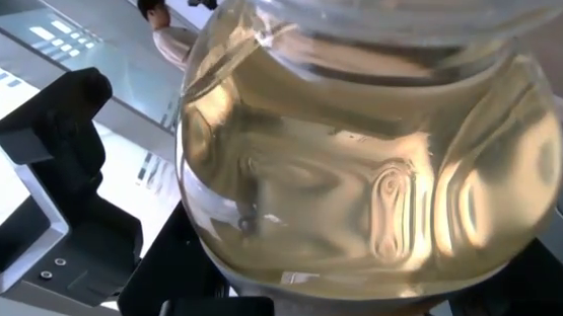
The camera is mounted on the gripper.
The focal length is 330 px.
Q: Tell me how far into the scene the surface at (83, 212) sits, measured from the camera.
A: Approx. 228 millimetres.
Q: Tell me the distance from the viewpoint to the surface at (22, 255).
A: Approx. 231 millimetres.
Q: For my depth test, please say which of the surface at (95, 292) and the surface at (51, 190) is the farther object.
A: The surface at (95, 292).
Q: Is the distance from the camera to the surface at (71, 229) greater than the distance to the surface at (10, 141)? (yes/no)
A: Yes.
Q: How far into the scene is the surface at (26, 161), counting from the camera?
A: Approx. 177 millimetres.
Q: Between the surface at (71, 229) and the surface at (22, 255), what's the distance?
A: Approx. 44 millimetres.
